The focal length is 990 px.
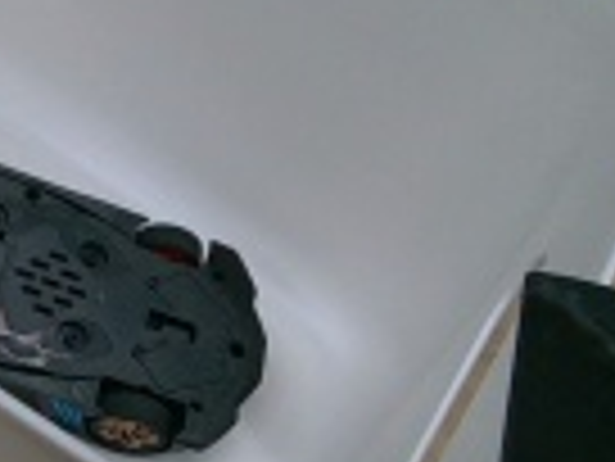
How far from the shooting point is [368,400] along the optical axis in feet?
1.05

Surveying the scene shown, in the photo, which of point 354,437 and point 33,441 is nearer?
point 33,441

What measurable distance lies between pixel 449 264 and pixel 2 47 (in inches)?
6.81

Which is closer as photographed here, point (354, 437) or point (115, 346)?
point (115, 346)

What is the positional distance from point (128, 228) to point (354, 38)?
0.09m

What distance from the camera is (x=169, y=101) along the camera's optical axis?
327 millimetres

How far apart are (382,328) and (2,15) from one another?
0.554ft

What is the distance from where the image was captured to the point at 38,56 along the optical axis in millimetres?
341

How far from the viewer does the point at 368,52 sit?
0.29m

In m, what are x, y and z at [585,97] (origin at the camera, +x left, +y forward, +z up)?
(-0.065, 0.258, 0.032)

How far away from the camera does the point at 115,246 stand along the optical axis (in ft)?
0.96

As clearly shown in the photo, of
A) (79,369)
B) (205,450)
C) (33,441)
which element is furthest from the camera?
(205,450)

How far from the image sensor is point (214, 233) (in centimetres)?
33.6

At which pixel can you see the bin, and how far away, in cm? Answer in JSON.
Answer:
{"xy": [590, 15], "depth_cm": 25.1}

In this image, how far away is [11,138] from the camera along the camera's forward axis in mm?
340

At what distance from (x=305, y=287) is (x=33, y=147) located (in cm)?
10.7

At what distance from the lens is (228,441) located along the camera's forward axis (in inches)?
11.73

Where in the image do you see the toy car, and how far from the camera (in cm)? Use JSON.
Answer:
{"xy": [33, 278], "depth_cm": 27.6}

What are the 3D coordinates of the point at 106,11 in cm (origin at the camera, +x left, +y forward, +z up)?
(6.6, 31.8, 7.2)
